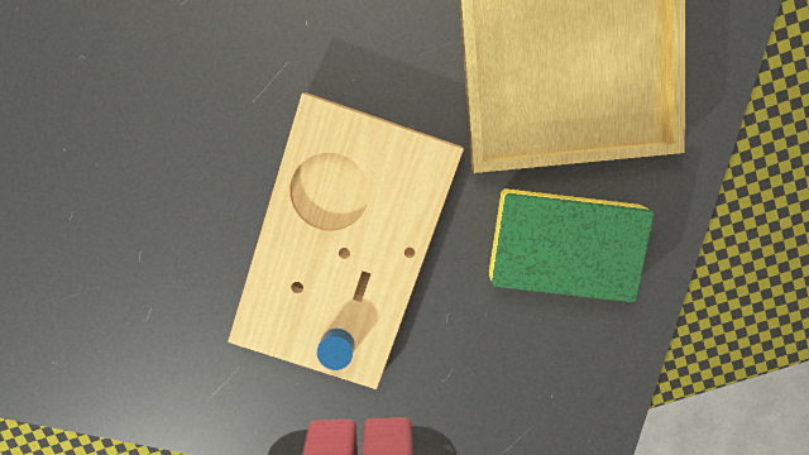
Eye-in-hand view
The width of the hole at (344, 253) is 0.8 centimetres.
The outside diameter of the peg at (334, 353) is 2.6 centimetres.
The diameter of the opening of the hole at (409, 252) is 0.8 centimetres.
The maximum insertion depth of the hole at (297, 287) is 1.2 centimetres.
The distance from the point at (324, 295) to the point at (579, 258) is 18.2 centimetres.
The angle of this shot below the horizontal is 77°.
